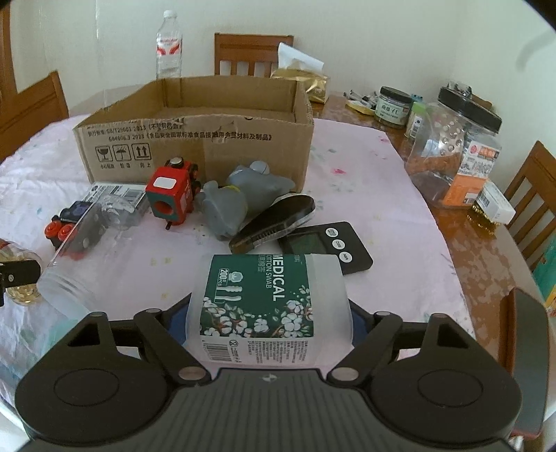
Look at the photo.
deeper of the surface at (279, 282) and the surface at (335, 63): surface at (335, 63)
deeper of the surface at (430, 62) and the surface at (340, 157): surface at (430, 62)
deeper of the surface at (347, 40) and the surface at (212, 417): surface at (347, 40)
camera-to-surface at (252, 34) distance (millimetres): 981
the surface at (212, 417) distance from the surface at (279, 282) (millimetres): 85
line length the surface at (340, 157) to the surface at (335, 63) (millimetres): 1124
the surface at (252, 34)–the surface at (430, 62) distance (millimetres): 975
